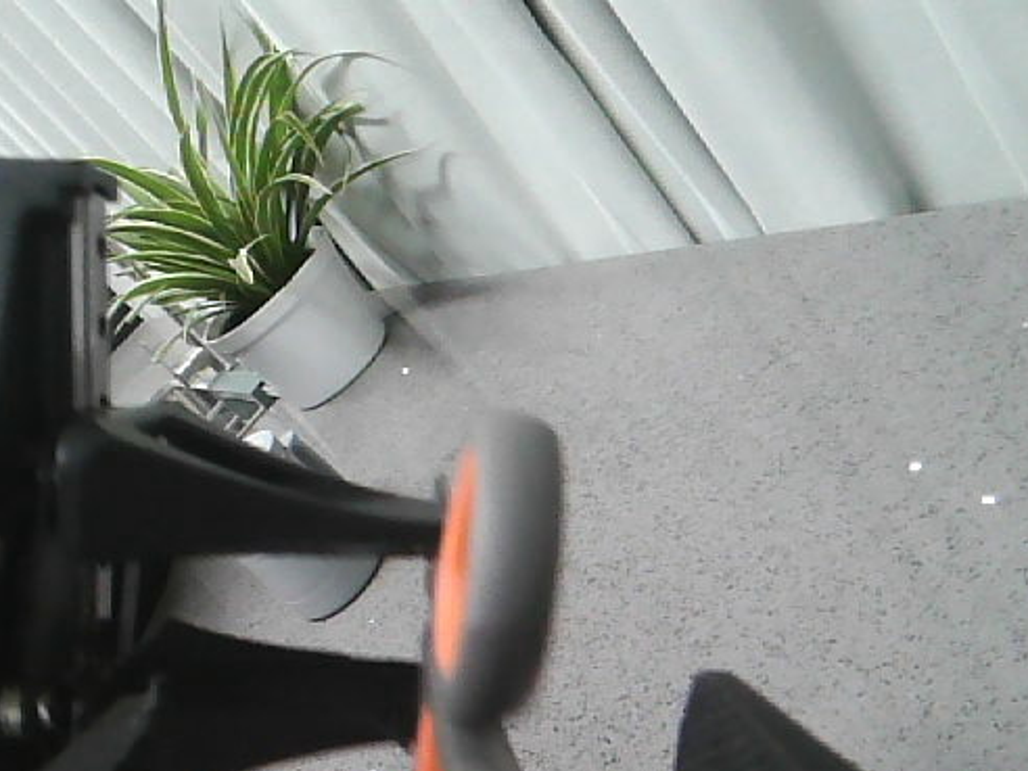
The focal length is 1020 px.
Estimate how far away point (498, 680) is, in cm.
12.4
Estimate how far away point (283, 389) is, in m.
1.111
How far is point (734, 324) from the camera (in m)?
0.689
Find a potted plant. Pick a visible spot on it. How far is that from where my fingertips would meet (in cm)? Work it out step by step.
Where the fingertips would meet: pixel (431, 757), depth ≈ 11.7 cm
Potted plant: pixel (224, 245), depth ≈ 99.4 cm
Forward = object depth - fingertip depth = 99.4 - 11.7 = 87.7 cm
Right of the fingertips ≈ -19.6 cm
Down from the fingertips ≈ -25.9 cm
Straight-line distance = √(forward² + right² + down²) = √(87.7² + (-19.6)² + (-25.9)²) = 93.5 cm
